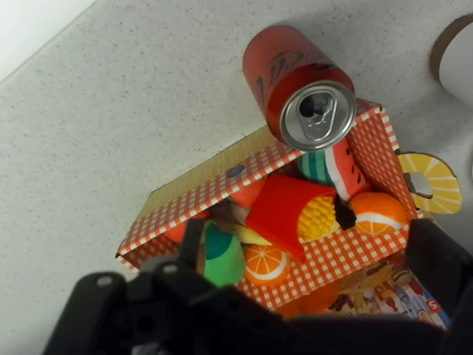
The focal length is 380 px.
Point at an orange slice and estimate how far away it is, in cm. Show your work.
Location: (266, 259)
Opposite edges: (246, 265), (289, 265)
Size in pixels = 289 − 246 = 43 px
Actual size ≈ 4.8 cm
Distance from the camera = focal length × actual size ÷ size in pixels = 380 × 4.8 ÷ 43 = 42.4 cm
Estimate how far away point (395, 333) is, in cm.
9.1
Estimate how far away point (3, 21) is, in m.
0.447
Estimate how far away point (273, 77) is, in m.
0.259
